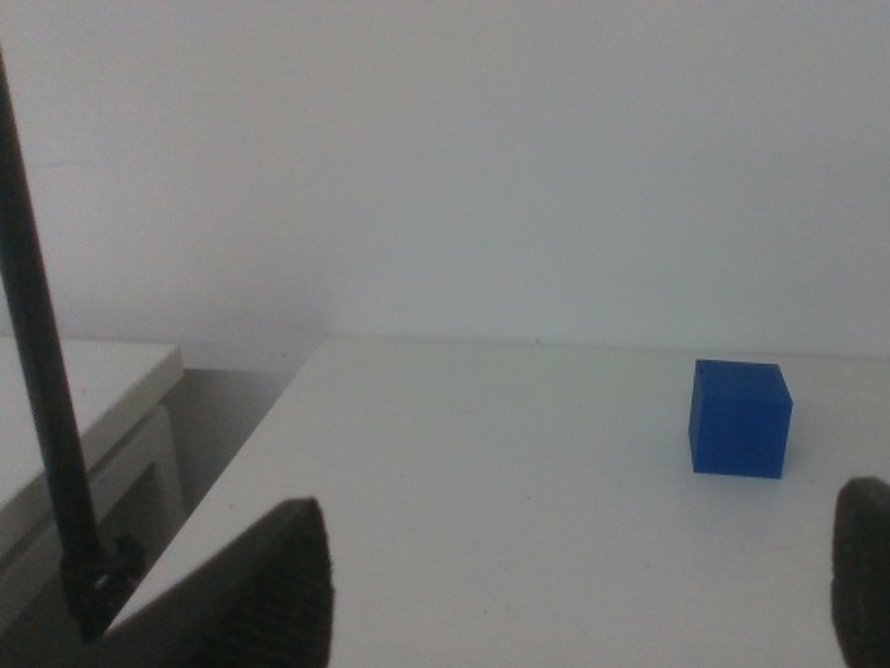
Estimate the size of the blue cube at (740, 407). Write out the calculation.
Real span ≈ 6.9 cm
Endpoints: (736, 473), (744, 362)
Span in the image = √((744 − 736)² + (473 − 362)²) = 111 px
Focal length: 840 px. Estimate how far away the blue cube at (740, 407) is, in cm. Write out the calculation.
Depth = focal length × real span / span in the image = 840 × 6.9 / 111 = 52.2 cm
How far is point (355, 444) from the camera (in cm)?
52.5
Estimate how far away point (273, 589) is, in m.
0.10
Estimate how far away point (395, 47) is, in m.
0.58
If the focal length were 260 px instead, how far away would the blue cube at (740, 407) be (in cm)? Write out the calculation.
Depth = focal length × real span / span in the image = 260 × 6.9 / 111 = 16.2 cm
